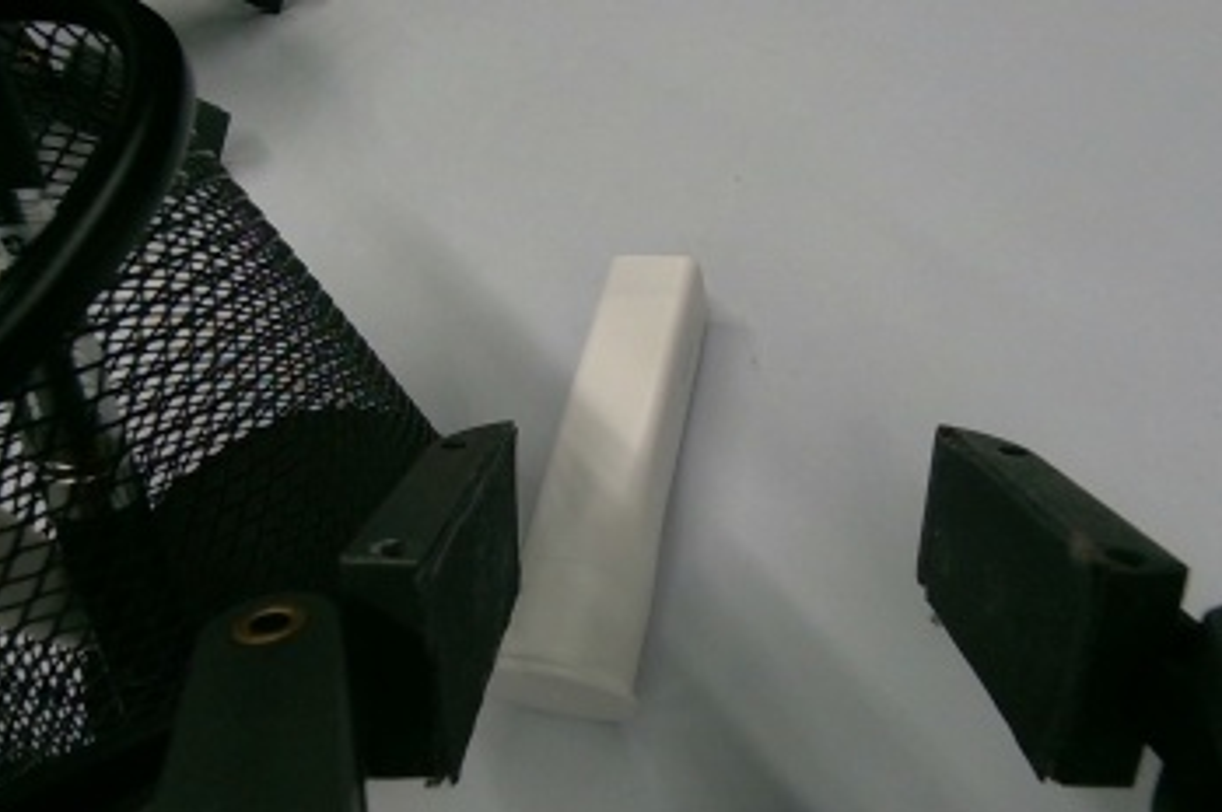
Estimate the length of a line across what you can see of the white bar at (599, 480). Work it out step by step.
Actual size: about 2.3 cm
Edges: (547, 470), (671, 494)
Apparent size = sqrt((671 - 547)^2 + (494 - 470)^2) = 126 px
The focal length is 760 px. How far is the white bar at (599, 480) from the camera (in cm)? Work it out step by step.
Distance = focal length * actual size / apparent size = 760 * 2.3 / 126 = 13.9 cm
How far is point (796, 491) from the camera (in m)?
0.145
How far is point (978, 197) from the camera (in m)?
0.176
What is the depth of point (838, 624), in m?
0.130
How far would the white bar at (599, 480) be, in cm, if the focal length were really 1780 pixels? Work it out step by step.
Distance = focal length * actual size / apparent size = 1780 * 2.3 / 126 = 32.5 cm
